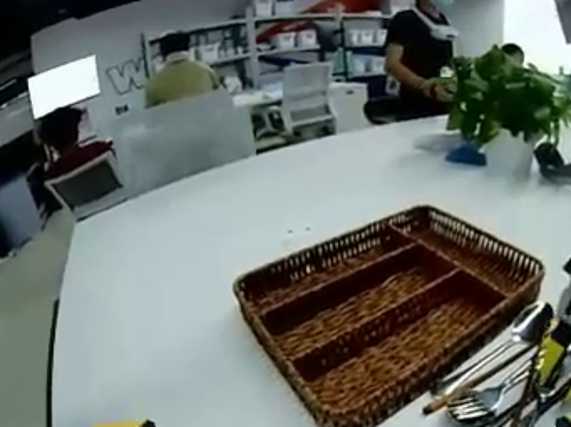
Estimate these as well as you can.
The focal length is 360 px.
1. What's the depth to the point at (x=216, y=292)?
I'd estimate 1.7 ft.
2. What's the depth to the point at (x=92, y=52)?
I'd estimate 12.3 ft.
3. What's the depth to the point at (x=390, y=200)?
I'd estimate 2.4 ft.
4. What's the depth to the point at (x=334, y=41)?
I'd estimate 12.1 ft.
5. What's the depth to the point at (x=141, y=278)?
I'd estimate 2.0 ft.
6. What's the depth to the point at (x=84, y=178)?
I'd estimate 5.0 ft.
7. What distance is there between the point at (x=108, y=67) and the point at (x=216, y=292)?
That's roughly 14.8 ft.
8. Guess how far the point at (x=108, y=67) is from the lens.
Looks like 12.8 ft.
